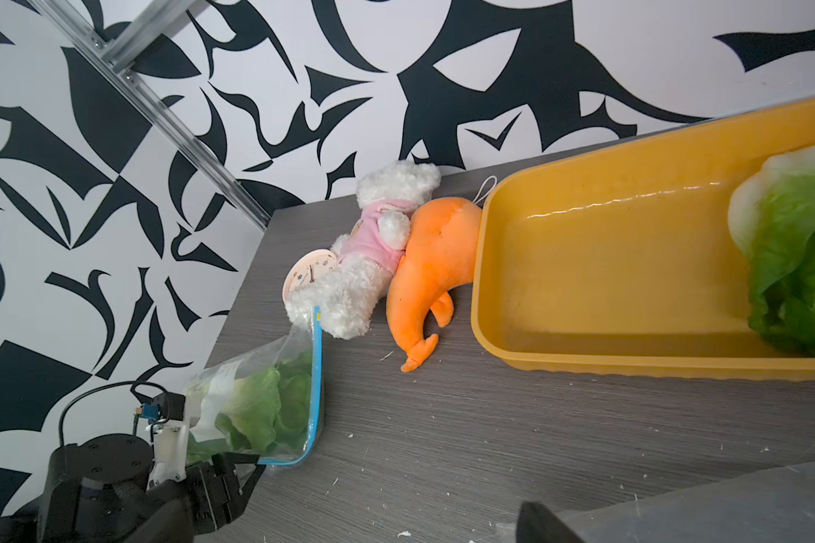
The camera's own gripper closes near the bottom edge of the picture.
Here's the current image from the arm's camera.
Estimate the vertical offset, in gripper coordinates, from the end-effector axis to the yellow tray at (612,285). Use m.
In gripper coordinates, the vertical correction needed to align with the yellow tray at (612,285) is 0.070 m down.
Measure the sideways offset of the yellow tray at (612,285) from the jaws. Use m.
Probably 0.277 m right.
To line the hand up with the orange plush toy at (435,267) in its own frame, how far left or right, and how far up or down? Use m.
It's 0.087 m right and 0.071 m down in the gripper's frame.
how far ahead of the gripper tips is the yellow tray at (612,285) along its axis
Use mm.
Still 318 mm.
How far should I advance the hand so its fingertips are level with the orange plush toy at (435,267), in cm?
Around 37.6 cm to go.
